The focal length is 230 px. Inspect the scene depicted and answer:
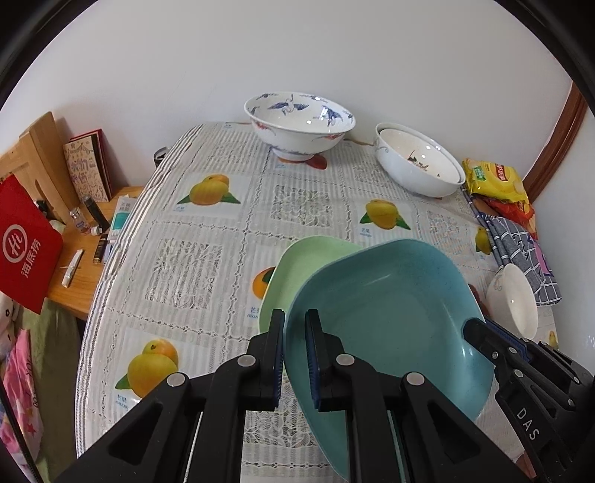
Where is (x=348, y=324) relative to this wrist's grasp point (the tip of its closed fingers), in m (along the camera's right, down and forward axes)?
(0.034, 0.006, 0.005)

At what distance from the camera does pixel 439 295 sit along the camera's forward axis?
0.146m

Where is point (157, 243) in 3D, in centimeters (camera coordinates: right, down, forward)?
(-16.3, -1.8, 23.9)

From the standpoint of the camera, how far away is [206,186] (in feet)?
0.981

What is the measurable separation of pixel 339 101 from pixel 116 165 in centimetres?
60.7

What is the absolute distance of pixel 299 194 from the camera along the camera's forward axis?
313mm

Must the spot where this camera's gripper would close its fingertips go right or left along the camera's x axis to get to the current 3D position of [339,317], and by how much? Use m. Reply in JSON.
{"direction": "right", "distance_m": 0.028}

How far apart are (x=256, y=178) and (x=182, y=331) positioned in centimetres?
23.3

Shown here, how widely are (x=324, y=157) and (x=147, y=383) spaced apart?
0.417m

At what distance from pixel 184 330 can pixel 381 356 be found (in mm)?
175

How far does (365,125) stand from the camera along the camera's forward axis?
416mm

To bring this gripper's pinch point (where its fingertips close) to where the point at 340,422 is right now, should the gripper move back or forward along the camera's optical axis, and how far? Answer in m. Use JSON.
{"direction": "back", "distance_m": 0.025}

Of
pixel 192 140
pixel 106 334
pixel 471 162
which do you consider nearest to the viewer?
pixel 106 334

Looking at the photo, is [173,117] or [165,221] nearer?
[165,221]

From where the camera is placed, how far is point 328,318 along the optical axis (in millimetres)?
134

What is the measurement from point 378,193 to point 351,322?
10.75 inches

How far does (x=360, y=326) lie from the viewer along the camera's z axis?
0.445 ft

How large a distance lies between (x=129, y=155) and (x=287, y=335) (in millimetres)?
636

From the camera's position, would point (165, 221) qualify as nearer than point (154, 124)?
Yes

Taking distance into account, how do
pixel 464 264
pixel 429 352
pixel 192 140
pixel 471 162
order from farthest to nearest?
pixel 471 162 > pixel 192 140 > pixel 464 264 > pixel 429 352

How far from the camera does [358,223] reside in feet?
0.969

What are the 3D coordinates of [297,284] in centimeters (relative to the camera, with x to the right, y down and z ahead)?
(0.4, 2.6, 22.8)

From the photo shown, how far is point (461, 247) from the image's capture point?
1.032ft

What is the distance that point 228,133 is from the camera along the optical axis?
387 mm

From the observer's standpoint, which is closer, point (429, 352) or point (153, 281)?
point (429, 352)

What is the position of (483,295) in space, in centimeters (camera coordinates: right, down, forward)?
(30.2, 5.9, 26.8)

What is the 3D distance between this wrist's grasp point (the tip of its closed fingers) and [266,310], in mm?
73
